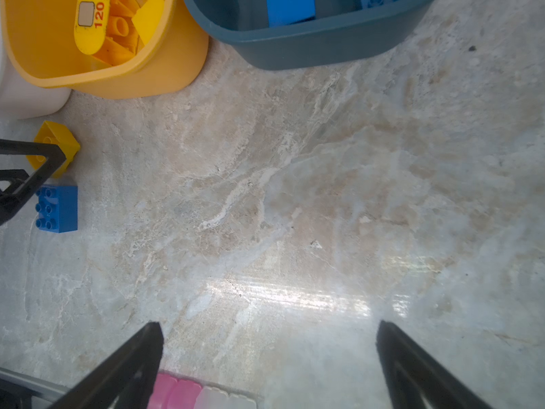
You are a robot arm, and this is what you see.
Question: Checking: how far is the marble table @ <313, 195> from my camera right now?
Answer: 18.9 cm

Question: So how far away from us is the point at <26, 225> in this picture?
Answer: 28.6 cm

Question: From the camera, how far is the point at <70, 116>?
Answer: 25.6 cm

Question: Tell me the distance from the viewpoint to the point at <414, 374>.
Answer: 7.2 cm

